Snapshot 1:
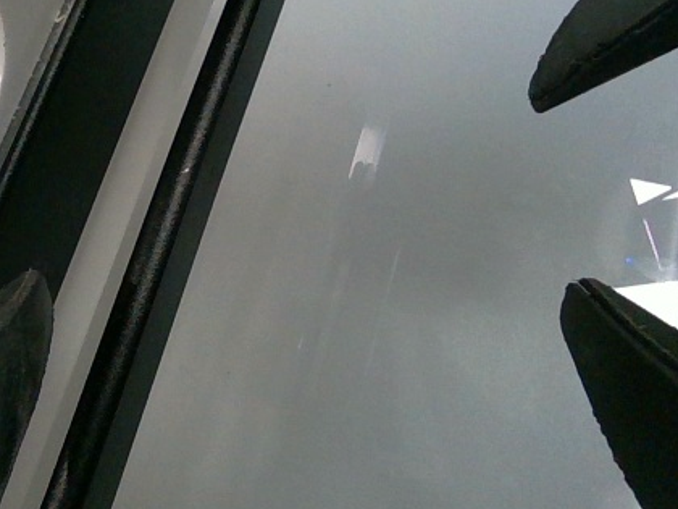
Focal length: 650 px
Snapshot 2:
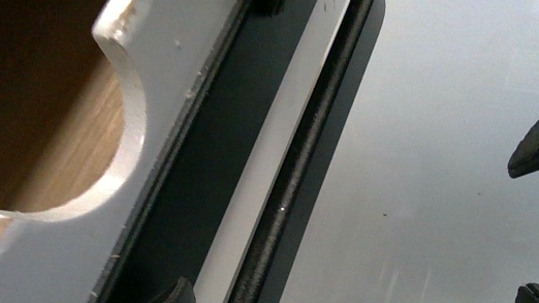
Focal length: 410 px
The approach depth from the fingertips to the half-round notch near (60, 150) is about 10 centimeters.
